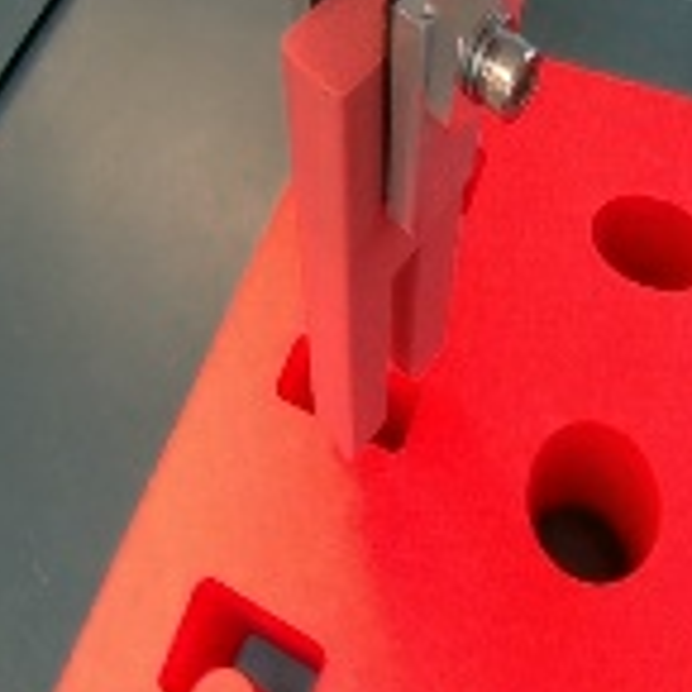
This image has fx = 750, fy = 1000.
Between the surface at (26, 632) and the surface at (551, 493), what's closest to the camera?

surface at (551, 493)

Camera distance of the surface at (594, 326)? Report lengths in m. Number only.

0.225

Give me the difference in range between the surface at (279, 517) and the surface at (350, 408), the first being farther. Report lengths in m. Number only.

0.035

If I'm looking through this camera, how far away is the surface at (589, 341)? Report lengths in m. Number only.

0.223

